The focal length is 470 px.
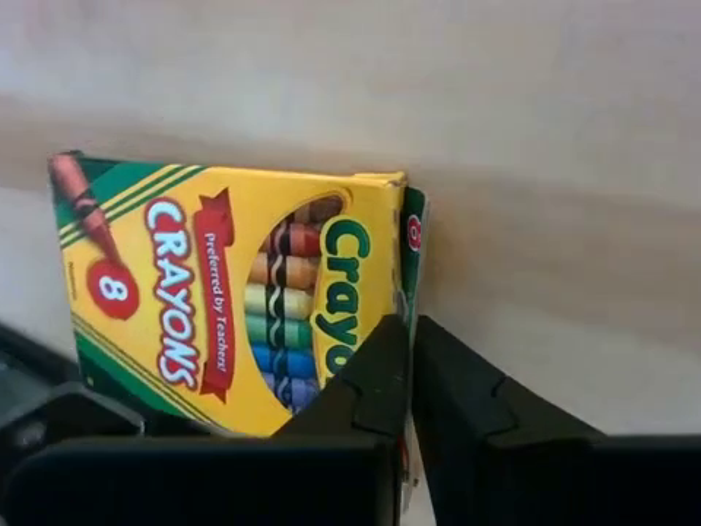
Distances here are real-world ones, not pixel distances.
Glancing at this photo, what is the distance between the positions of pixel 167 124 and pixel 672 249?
12.3cm

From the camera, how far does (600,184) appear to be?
0.084 meters

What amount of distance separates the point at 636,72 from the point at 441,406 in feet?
0.210

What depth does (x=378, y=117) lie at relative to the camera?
0.333ft

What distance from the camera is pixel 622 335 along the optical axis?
88mm

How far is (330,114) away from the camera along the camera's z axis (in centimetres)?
10.7

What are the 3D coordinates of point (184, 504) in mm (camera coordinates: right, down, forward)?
(-13, 19, 38)

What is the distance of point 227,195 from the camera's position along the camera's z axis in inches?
4.19

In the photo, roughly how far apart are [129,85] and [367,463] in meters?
0.134

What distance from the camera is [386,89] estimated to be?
9.9 cm

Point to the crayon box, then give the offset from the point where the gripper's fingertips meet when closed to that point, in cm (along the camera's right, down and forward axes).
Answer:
[235,285], offset (-4.2, -1.3, 0.4)

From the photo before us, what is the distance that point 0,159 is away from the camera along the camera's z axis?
17.5cm

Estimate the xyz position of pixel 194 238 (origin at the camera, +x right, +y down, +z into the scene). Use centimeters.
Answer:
(-3.6, -0.6, 11.4)

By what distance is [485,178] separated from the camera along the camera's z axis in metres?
0.094

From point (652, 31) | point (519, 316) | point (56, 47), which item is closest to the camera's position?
point (652, 31)

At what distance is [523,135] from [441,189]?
0.019m

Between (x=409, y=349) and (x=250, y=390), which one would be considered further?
(x=250, y=390)

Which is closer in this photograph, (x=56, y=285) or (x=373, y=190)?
(x=373, y=190)
